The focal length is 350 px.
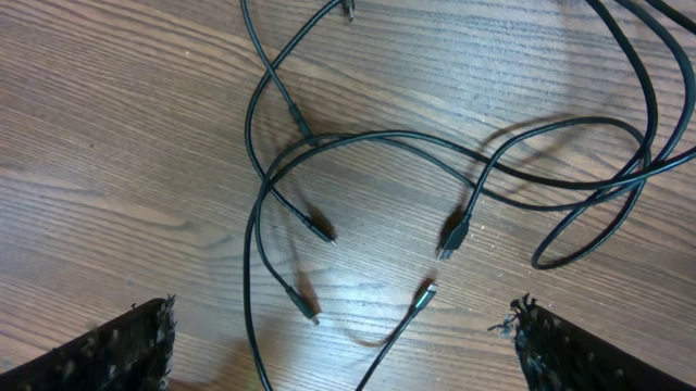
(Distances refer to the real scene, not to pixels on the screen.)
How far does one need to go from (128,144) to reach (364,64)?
210 millimetres

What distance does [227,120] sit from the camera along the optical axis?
0.937 feet

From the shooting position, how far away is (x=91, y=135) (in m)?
0.300

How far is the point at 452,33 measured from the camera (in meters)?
0.253

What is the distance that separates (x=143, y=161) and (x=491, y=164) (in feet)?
0.935

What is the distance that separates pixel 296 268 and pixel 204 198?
0.102 metres

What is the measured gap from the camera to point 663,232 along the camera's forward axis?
0.931ft

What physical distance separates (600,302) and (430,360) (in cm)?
16.0

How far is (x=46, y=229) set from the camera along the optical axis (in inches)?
13.07

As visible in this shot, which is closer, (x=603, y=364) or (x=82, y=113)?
(x=603, y=364)

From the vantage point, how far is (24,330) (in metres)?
0.371

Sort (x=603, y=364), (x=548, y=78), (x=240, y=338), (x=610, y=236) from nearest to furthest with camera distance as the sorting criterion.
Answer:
(x=603, y=364)
(x=548, y=78)
(x=610, y=236)
(x=240, y=338)

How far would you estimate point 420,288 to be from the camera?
317 millimetres

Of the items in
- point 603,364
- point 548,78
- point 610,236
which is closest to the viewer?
point 603,364

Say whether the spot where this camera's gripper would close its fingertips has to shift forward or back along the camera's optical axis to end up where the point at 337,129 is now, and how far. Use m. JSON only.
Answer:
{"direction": "forward", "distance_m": 0.185}

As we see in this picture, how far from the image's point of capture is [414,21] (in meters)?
0.253

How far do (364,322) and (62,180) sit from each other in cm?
30.3

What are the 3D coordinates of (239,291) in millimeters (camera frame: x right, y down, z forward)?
(-104, 90, 333)

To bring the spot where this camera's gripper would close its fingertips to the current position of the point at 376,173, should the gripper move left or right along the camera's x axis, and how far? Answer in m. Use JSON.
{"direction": "right", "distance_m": 0.023}

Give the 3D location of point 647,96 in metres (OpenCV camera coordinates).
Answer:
(0.214, -0.072, 0.251)

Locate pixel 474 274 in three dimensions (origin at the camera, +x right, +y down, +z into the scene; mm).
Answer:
(109, 68, 308)

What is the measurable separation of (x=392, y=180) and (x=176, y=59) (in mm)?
195

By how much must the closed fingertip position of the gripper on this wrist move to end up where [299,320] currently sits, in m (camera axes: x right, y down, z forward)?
(-0.047, 0.086, 0.242)

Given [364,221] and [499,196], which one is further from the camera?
[364,221]

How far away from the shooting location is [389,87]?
26.8 centimetres

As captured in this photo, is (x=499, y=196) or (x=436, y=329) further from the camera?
(x=436, y=329)

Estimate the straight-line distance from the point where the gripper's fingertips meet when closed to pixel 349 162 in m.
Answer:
0.202
